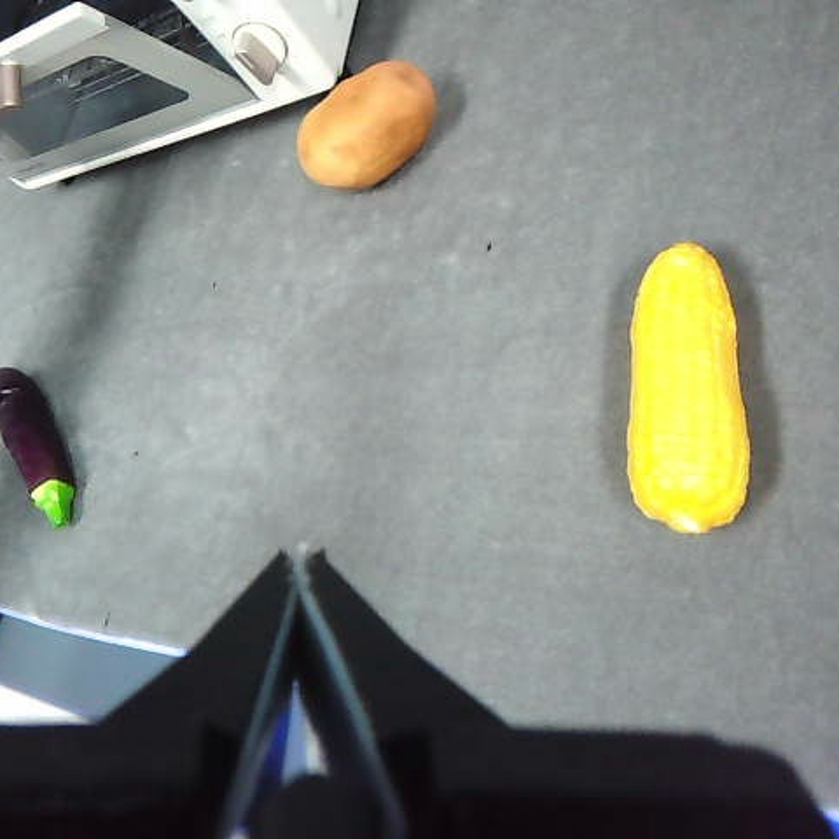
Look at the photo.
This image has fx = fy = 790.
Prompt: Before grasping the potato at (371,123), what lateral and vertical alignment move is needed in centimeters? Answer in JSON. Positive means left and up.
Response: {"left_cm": -4.1, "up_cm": 6.5}

